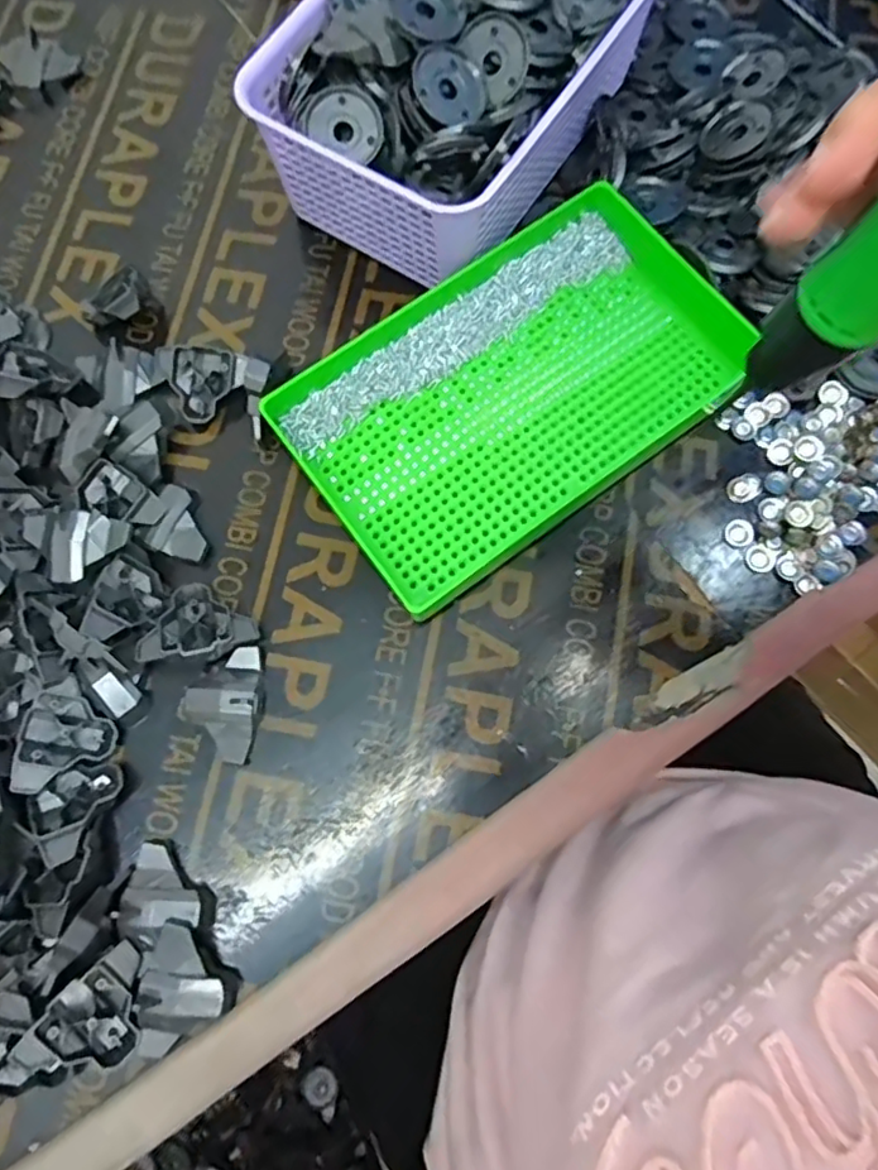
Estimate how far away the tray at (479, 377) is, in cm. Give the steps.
Opposite edges: (340, 524), (695, 270)
Actual size: about 25.1 cm
Size in the image = sqrt((695 - 340)^2 + (524 - 270)^2) = 437 px
Focal length: about 720 px
Distance = focal length * actual size / size in the image = 720 * 25.1 / 437 = 41.4 cm
